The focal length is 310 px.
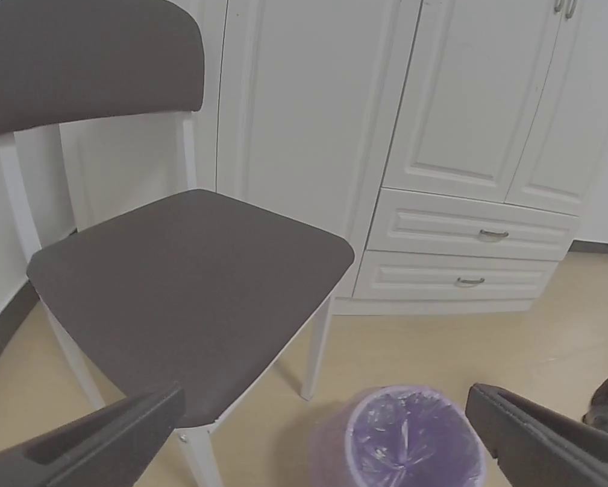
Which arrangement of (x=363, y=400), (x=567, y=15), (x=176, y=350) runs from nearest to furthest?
(x=176, y=350)
(x=363, y=400)
(x=567, y=15)

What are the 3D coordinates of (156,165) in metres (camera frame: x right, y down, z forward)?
(-0.344, -0.180, 0.677)

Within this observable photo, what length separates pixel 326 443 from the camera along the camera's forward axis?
0.451 meters

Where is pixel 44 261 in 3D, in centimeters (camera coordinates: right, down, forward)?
(-36.2, 2.7, 36.3)

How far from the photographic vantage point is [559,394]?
0.738 m

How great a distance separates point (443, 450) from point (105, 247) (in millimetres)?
641

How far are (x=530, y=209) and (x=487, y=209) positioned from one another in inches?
6.83

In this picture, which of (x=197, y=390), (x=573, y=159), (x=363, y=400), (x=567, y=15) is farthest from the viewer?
(x=573, y=159)

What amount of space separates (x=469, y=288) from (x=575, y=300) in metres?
0.801

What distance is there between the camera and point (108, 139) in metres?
0.632

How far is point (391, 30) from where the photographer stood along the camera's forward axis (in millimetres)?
568

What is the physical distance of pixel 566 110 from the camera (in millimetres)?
668

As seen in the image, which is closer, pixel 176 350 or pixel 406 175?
pixel 176 350

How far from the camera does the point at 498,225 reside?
2.765 ft

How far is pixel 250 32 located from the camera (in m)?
0.556

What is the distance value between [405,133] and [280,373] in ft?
2.224

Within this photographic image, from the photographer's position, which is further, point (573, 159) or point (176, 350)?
point (573, 159)

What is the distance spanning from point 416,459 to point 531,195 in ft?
2.623

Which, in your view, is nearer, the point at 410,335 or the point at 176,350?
the point at 176,350

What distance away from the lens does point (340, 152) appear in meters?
0.709

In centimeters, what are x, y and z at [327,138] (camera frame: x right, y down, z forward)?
(5.2, -23.9, 68.9)

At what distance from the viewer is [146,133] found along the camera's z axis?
637mm

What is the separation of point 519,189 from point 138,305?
972 mm
